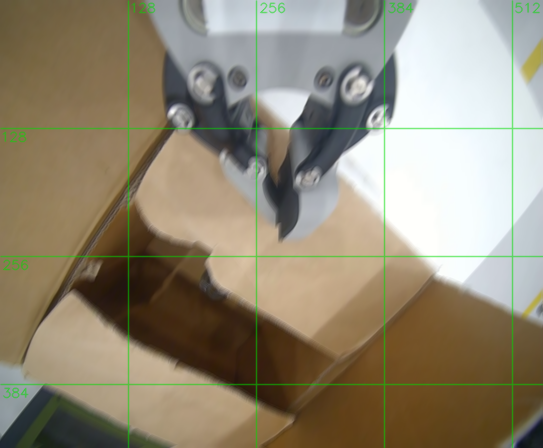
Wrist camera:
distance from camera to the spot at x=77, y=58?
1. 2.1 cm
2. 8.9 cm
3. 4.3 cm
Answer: 2
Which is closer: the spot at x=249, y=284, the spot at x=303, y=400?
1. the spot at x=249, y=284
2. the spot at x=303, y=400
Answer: 1
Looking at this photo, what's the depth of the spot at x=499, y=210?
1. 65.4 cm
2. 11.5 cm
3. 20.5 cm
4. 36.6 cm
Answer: 4
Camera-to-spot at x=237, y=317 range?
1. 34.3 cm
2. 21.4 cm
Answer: 1
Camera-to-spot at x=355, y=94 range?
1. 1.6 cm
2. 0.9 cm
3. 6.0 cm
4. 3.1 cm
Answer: 3
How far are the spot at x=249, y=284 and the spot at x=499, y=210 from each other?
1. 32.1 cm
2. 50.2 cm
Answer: 2
